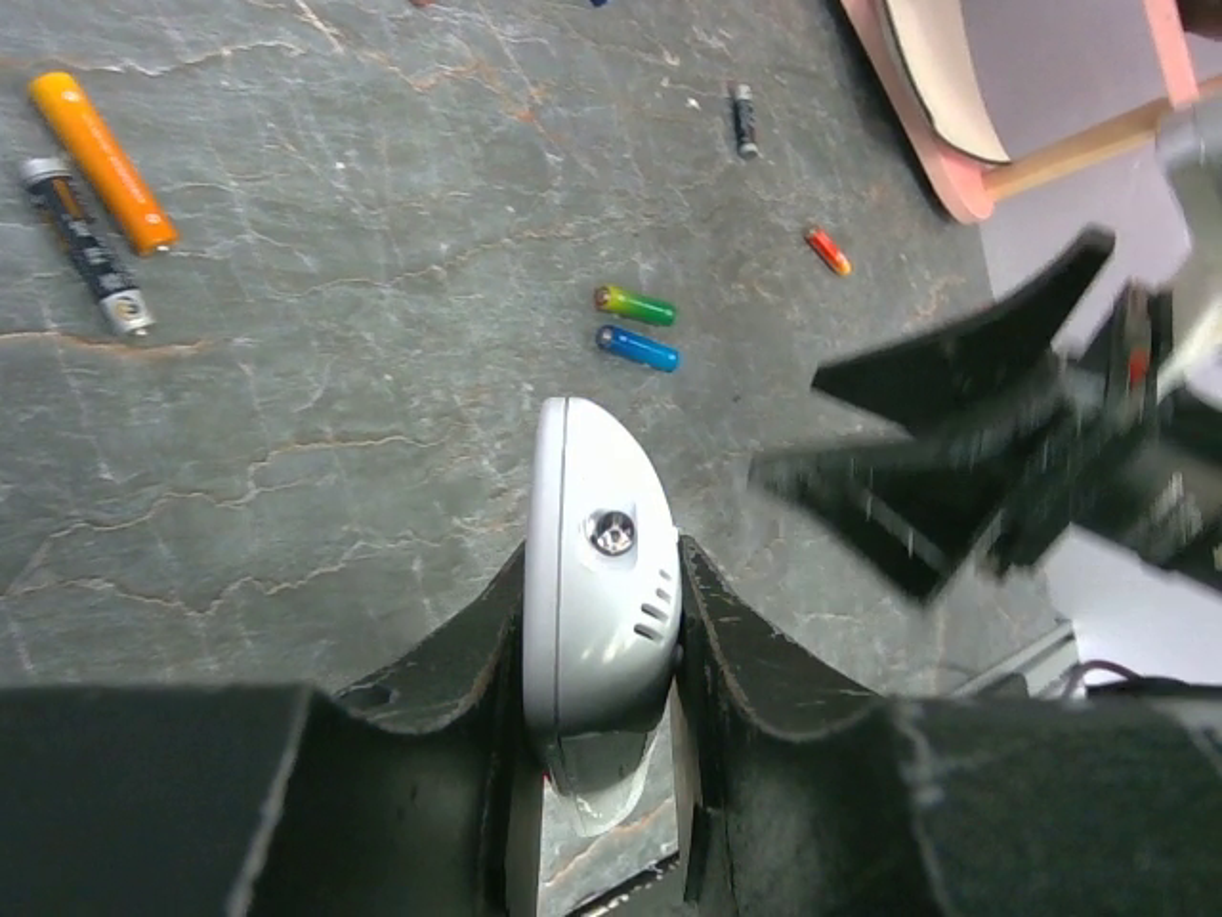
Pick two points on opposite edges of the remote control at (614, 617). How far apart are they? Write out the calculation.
True size ≈ 1.9 cm
Endpoints: (524, 617), (678, 617)
Size in pixels = 678 - 524 = 154 px
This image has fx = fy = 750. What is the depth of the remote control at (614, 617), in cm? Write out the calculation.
Distance = focal length · true size / size in pixels = 750 · 1.9 / 154 = 9.3 cm
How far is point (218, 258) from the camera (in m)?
0.203
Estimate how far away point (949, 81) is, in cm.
62.4
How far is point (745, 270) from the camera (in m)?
0.407
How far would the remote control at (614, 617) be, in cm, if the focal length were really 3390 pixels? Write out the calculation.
Distance = focal length · true size / size in pixels = 3390 · 1.9 / 154 = 41.8 cm
